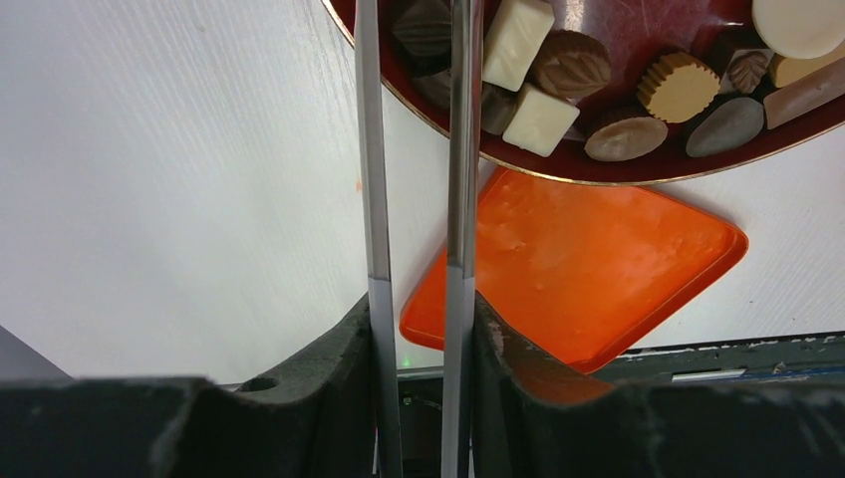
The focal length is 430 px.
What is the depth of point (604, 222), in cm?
26.5
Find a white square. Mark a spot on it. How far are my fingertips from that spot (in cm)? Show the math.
Where the fingertips would meet: pixel (423, 294), depth ≈ 14.9 cm
White square: pixel (547, 114), depth ≈ 19.5 cm
Ahead = object depth - fingertip depth = 19.5 - 14.9 = 4.6 cm
Right of the fingertips ≈ 5.6 cm
Down from the fingertips ≈ -7.6 cm
Straight-line distance = √(ahead² + right² + down²) = √(4.6² + 5.6² + (-7.6)²) = 10.5 cm
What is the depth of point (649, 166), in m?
0.21
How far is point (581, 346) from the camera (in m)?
0.36
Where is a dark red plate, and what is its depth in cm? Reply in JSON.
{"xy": [644, 29], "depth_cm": 18.6}
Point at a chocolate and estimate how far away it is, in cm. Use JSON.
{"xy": [725, 124], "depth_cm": 20.1}
